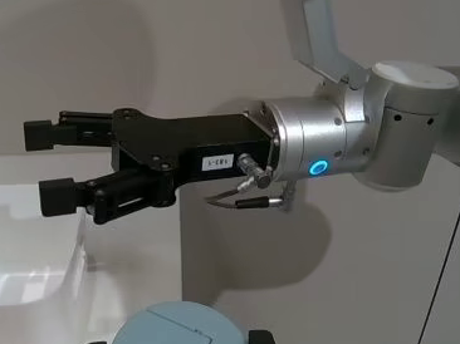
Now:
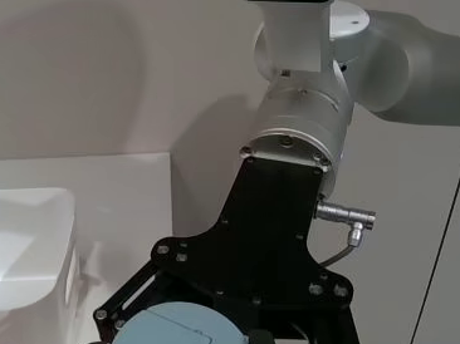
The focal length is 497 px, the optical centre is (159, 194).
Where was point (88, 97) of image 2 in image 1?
[97, 94]
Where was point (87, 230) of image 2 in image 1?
[95, 226]
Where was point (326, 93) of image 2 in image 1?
moved
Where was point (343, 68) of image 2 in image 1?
moved
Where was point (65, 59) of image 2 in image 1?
[75, 56]
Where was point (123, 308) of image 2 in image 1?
moved
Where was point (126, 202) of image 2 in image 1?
hidden
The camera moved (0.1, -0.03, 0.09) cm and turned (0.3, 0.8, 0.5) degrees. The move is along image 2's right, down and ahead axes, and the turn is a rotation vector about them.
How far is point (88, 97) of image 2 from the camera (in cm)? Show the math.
Same point in image 1: (97, 94)
Lens distortion: small
With the camera's turn undone = (97, 94) rotated by (-0.3, -0.8, -0.5) degrees = (89, 97)
Shift in x = 89 - 88 = 1 px, too small to triangulate
Depth by eye ≈ 80.2 cm
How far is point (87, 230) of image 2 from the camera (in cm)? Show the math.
Same point in image 1: (95, 226)
Lens distortion: small
With the camera's turn undone = (95, 226) rotated by (-0.3, -0.8, -0.5) degrees = (88, 229)
Shift in x = 88 - 87 = 1 px, too small to triangulate
Depth by eye ≈ 67.0 cm
